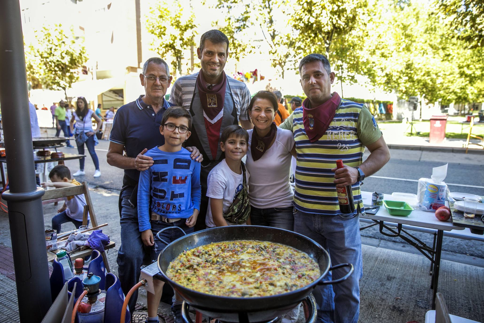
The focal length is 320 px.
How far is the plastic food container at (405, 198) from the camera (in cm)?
384.8
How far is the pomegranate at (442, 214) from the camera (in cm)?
307.0
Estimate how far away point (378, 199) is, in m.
3.61
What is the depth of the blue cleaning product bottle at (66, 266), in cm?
264.6
